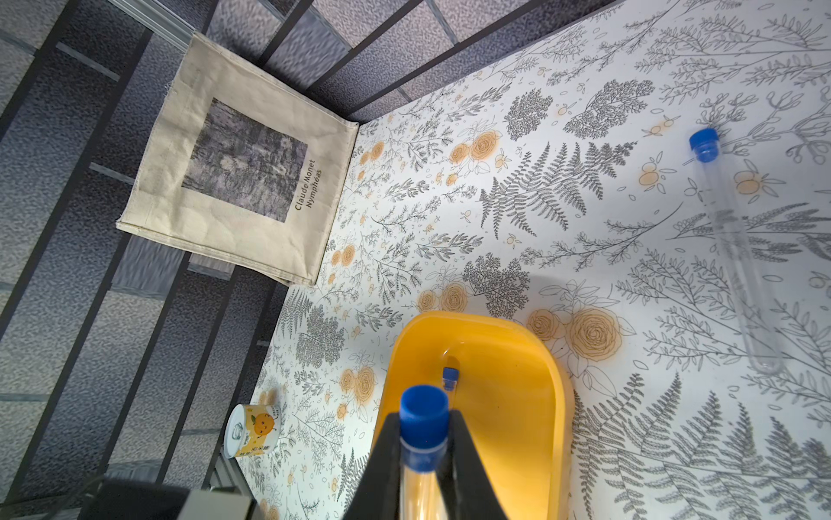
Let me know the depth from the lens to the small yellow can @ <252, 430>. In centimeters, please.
I'd estimate 47.3 cm.
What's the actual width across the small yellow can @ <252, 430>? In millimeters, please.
About 90 mm, judging by the image.
